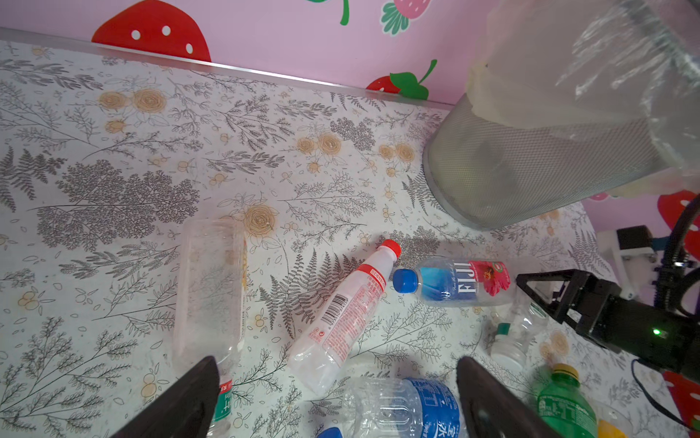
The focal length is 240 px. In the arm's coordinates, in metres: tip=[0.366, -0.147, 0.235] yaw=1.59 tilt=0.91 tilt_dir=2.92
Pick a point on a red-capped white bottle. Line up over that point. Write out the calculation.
Red-capped white bottle: pixel (348, 315)
Spot straight below the gripper: (291, 350)
Gap right in the picture ≈ 0.058 m
Gap up in the picture ≈ 0.032 m
Picture right, in the arm's axes = (cos(yaw), sin(yaw)) = (cos(1.59), sin(1.59)) = (-0.019, 1.000)
Picture up, in the arm's axes = (-sin(yaw), cos(yaw)) = (-1.000, -0.019)
Move = gap right * picture right + gap up * picture up = 0.058 * (-0.019, 1.000) + 0.032 * (-1.000, -0.019) = (-0.033, 0.057) m
New position = tip + move = (0.366, -0.147) + (-0.033, 0.057) = (0.333, -0.090) m
Distance to move = sqrt((-0.033)^2 + 0.057^2) = 0.066 m
Lined up to begin with (within 0.02 m)? 0.066 >= 0.02, so no
